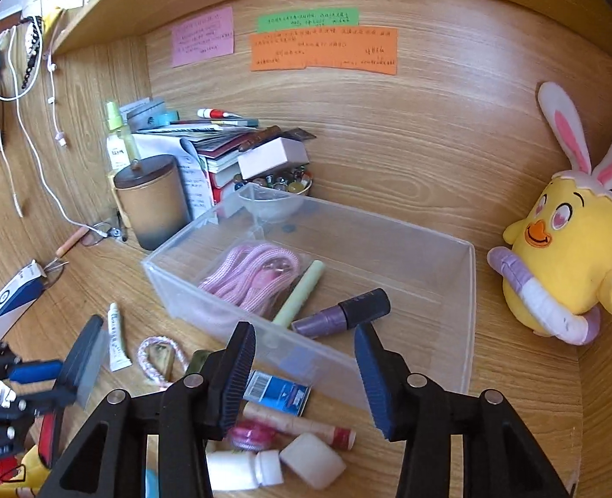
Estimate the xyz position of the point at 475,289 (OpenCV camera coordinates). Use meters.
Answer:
(0.131, 0.029, 0.176)

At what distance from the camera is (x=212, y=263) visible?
28.0 cm

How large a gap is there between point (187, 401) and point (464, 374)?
144 millimetres

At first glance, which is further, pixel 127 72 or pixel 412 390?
pixel 127 72

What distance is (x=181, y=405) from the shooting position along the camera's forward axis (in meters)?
0.060

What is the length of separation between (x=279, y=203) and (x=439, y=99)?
235mm

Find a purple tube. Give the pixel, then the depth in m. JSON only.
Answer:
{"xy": [343, 313], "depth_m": 0.229}

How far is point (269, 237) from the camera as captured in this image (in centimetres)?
34.2

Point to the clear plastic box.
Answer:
[434,338]

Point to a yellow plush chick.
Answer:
(568, 245)

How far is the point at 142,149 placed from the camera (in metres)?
0.326

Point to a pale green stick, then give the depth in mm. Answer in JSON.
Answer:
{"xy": [301, 293], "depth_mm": 266}

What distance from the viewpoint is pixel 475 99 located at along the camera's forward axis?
234 mm

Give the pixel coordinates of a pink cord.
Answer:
(252, 276)

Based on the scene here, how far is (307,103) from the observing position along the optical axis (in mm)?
336

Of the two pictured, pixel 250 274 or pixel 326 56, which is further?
pixel 326 56

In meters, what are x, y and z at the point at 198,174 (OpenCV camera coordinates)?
(-0.147, -0.105, 0.338)

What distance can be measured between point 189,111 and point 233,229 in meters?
0.295

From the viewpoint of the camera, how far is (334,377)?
15.7cm

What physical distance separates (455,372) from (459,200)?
10.01 inches

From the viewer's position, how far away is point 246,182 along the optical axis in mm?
356
